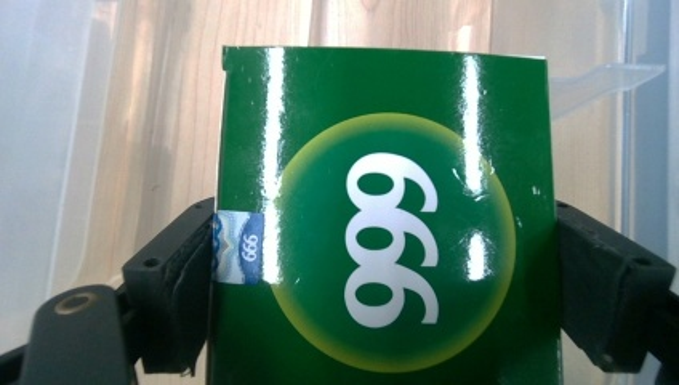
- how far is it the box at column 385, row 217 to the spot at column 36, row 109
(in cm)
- 22.6cm.
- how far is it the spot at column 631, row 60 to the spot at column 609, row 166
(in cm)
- 6.0cm.
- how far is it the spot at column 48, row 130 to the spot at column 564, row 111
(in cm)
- 28.4cm.
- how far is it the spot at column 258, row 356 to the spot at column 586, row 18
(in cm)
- 22.9cm.
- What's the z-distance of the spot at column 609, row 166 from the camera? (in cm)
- 17.7cm.
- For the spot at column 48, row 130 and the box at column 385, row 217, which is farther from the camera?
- The spot at column 48, row 130.
